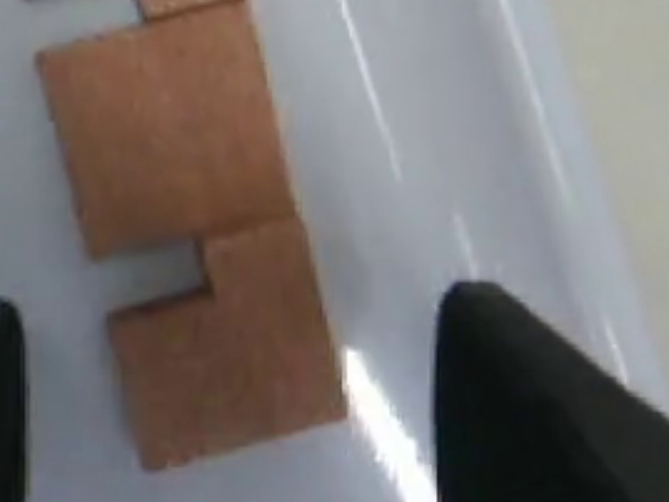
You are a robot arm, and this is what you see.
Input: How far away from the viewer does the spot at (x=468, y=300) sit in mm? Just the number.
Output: 116
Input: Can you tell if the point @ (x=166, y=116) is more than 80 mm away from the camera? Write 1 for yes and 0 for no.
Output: 1
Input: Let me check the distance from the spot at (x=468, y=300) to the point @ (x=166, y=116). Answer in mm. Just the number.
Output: 44
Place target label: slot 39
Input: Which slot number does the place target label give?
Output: The label gives slot 39.
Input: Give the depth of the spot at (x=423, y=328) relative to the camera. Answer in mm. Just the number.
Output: 155
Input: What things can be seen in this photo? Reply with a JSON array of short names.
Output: ["flat brown pieces", "shiny white surface", "black gripper fingers"]
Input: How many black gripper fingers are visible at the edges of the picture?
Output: Two fingers
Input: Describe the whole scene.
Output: Flat brown pieces with straight edges lie on a glossy white surface that reflects streaks of light. Dark, blurry gripper fingers come in from the left and the lower right, and a beige area shows at the upper right.
